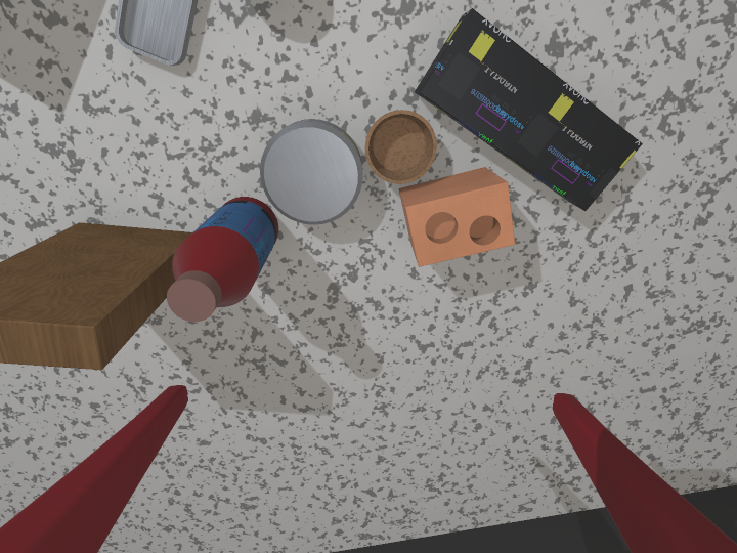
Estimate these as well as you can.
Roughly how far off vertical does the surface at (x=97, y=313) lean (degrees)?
0 deg
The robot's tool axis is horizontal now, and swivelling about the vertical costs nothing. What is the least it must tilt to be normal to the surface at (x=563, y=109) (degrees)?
90 deg
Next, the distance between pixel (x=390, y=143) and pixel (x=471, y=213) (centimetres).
9.6 centimetres
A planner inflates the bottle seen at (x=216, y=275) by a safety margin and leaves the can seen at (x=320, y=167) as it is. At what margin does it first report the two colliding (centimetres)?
1.3 centimetres
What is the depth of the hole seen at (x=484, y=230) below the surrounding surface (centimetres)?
1.9 centimetres
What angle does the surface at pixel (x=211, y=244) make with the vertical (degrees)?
28 deg
